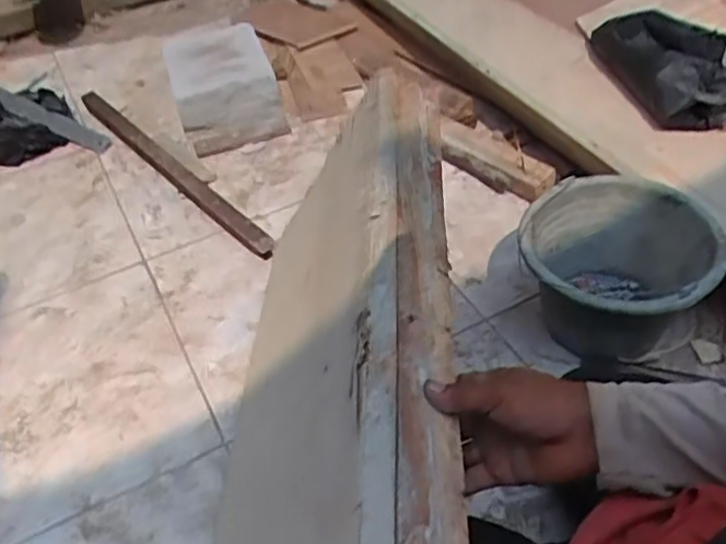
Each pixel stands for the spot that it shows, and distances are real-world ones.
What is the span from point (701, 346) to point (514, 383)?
21.31 inches

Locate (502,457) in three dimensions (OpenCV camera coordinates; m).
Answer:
(0.102, 0.136, 0.512)

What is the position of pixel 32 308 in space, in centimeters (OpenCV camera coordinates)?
(-51.2, 5.7, 108.9)

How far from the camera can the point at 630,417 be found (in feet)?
1.526

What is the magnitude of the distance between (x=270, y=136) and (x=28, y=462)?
77.0 cm

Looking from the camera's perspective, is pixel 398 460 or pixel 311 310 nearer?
pixel 398 460

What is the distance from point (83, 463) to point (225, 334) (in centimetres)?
25.6

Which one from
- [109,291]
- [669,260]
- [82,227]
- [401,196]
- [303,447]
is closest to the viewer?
[303,447]

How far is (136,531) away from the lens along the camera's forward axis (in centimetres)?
81.6

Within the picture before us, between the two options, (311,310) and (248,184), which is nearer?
(311,310)

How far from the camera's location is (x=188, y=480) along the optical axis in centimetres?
86.1

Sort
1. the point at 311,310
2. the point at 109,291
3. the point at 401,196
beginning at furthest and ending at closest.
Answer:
the point at 109,291
the point at 311,310
the point at 401,196

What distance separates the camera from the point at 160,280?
1.116 m

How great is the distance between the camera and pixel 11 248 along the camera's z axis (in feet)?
3.923

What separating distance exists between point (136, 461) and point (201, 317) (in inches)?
9.51

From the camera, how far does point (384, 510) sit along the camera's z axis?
455 mm

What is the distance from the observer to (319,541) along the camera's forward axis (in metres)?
0.496

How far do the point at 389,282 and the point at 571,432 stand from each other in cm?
19.8

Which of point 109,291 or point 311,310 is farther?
point 109,291

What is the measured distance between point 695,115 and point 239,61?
820mm

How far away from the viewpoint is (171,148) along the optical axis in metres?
1.348

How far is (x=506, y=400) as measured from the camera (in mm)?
500

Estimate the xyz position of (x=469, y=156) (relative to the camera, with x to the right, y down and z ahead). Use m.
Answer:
(0.192, -0.208, 1.258)
